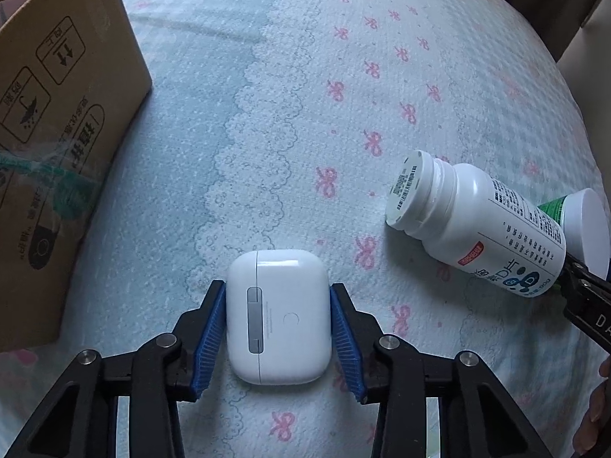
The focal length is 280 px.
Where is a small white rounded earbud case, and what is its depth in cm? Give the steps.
Location: (279, 317)
Opposite edges: (226, 319), (331, 316)
Apparent size = sqrt((331 - 226)^2 + (319 - 316)^2) = 105 px
Physical size: about 4.0 cm
Distance from the camera = focal length * physical size / apparent size = 280 * 4.0 / 105 = 10.7 cm
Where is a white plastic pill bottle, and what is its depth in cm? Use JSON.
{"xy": [472, 222], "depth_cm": 8.2}
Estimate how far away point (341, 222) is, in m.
0.120
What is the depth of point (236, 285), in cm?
10.1
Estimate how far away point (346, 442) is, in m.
0.091
